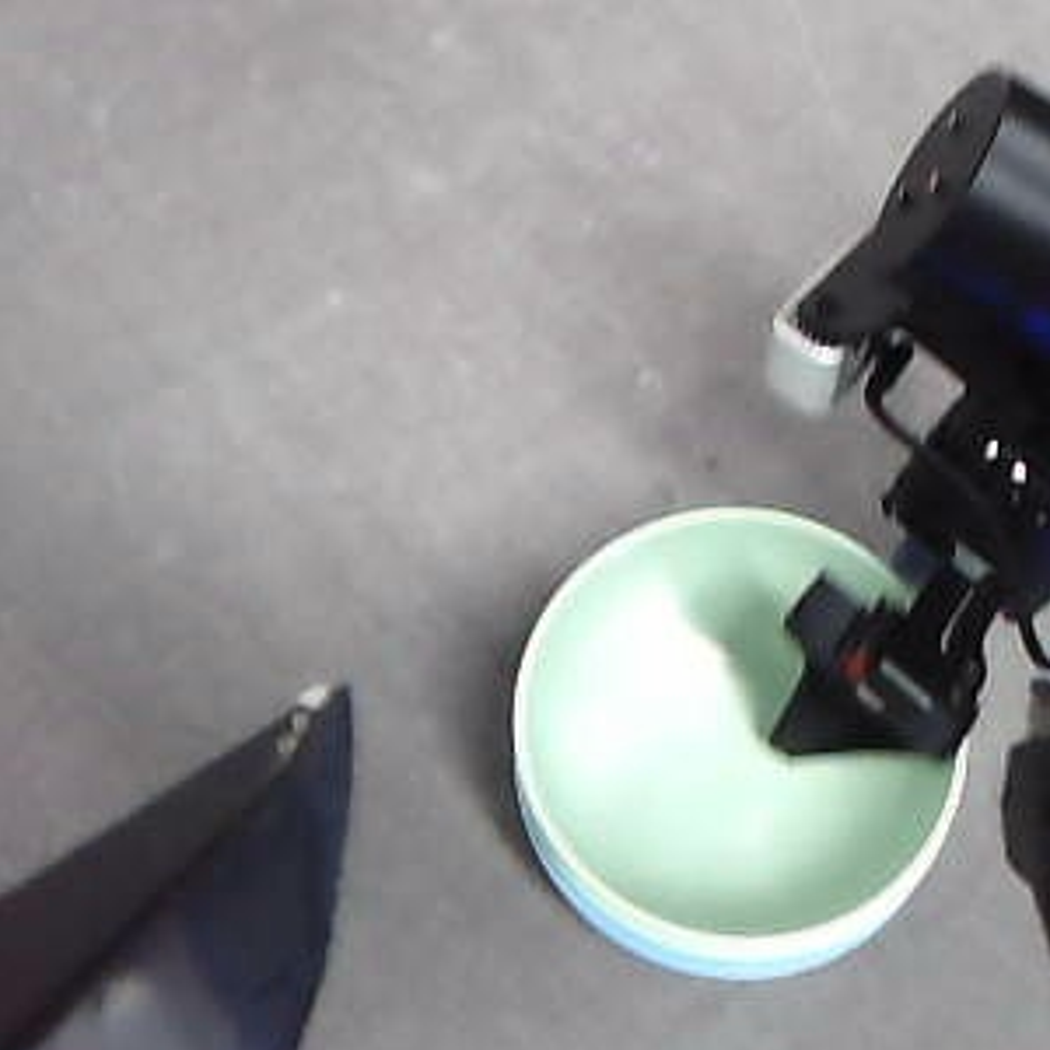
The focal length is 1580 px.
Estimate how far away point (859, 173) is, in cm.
73.8
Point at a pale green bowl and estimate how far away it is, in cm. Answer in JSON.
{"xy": [726, 855], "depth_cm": 52.2}
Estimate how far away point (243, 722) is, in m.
0.55
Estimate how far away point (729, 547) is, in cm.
54.0
